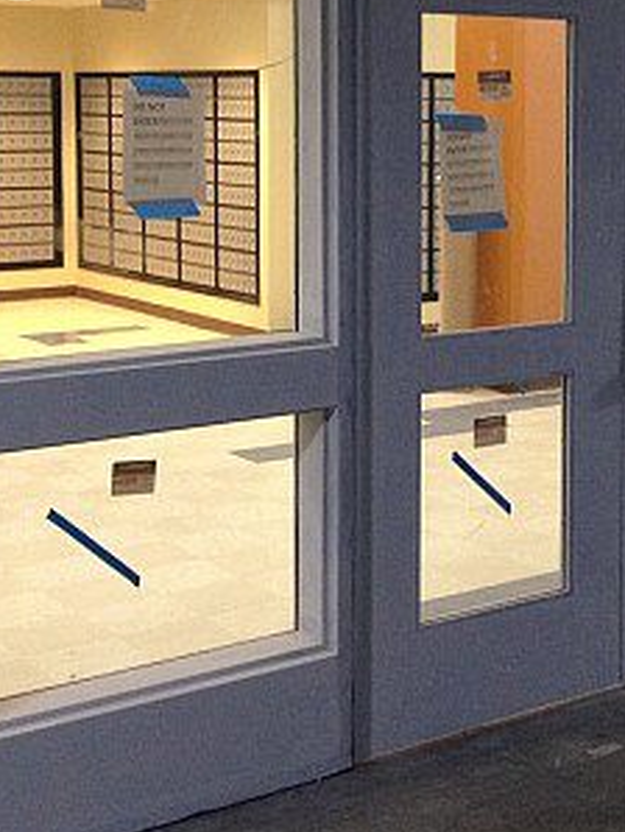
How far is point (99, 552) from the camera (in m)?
3.565
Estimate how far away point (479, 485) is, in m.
3.957
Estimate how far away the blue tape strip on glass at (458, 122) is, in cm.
389.1
